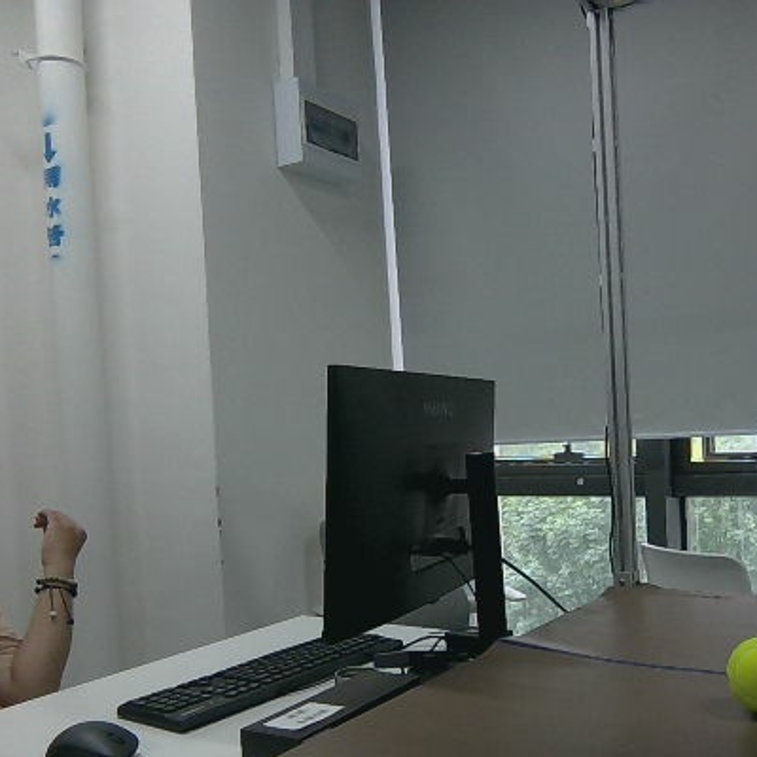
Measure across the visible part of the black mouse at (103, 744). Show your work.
True span ~ 9.9 cm
Opposite edges: (50, 744), (137, 744)
Span in pixels = 137 - 50 = 87 px
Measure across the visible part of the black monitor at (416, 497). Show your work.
True span ~ 31.3 cm
Opposite edges: (416, 373), (416, 608)
Span in pixels = 608 - 373 = 235 px
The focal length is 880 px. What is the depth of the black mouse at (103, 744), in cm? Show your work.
Depth = focal length * true span / span in pixels = 880 * 9.9 / 87 = 100.1 cm
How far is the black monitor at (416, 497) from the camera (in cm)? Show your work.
Depth = focal length * true span / span in pixels = 880 * 31.3 / 235 = 117.2 cm
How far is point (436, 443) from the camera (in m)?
1.220
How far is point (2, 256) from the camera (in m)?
2.368
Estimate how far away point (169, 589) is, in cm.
237.8
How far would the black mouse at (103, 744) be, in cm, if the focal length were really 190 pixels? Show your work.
Depth = focal length * true span / span in pixels = 190 * 9.9 / 87 = 21.6 cm
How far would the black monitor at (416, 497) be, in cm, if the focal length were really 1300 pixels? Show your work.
Depth = focal length * true span / span in pixels = 1300 * 31.3 / 235 = 173.1 cm
